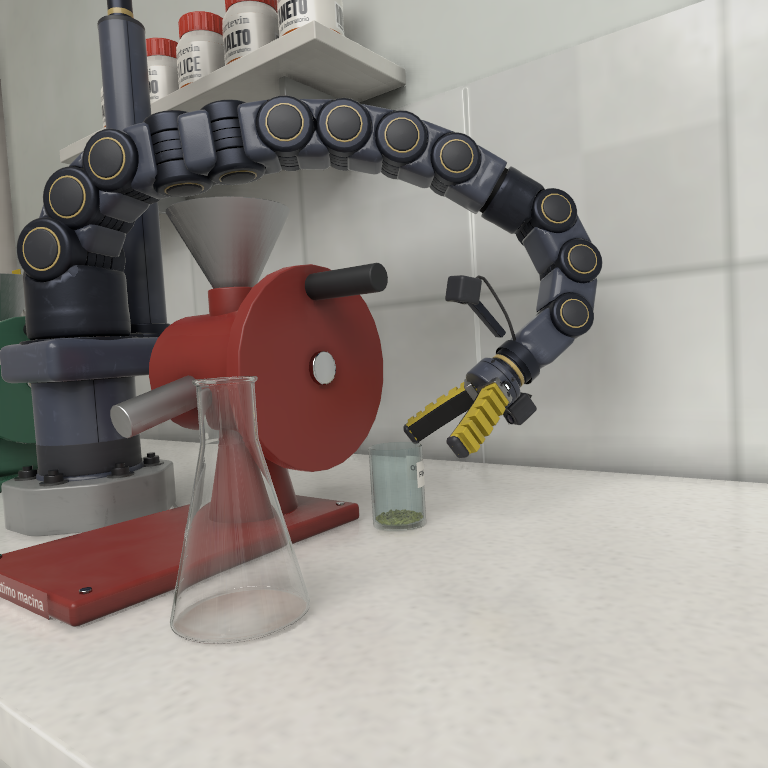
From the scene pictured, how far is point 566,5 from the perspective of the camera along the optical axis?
72.3cm

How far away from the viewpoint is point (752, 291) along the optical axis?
630 mm

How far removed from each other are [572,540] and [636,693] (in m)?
0.219

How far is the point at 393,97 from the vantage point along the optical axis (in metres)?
0.879

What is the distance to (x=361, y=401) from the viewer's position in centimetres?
55.8

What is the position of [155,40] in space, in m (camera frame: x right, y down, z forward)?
(-0.367, -0.552, 1.011)

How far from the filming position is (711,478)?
666 millimetres

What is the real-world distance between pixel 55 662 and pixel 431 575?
0.756 feet

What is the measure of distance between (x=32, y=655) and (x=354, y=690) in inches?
7.43

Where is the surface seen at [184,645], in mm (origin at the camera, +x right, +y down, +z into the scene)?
(-110, 145, 348)

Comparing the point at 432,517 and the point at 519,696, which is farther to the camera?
the point at 432,517

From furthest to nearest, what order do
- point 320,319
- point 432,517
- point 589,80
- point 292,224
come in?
point 292,224 → point 589,80 → point 432,517 → point 320,319

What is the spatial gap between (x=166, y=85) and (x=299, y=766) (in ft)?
3.419

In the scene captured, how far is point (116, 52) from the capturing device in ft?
2.379

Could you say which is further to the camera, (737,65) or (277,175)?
(277,175)

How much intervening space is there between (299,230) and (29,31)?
1055 mm

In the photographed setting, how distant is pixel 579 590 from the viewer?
1.287 feet

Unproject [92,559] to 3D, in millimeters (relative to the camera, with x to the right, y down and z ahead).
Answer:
(-214, 129, 462)

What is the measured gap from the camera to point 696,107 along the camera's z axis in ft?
2.124

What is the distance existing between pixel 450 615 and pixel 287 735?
133 millimetres

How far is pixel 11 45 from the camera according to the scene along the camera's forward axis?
1.566 meters

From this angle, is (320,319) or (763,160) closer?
(320,319)

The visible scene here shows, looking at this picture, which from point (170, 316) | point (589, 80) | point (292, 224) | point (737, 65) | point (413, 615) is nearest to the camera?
point (413, 615)
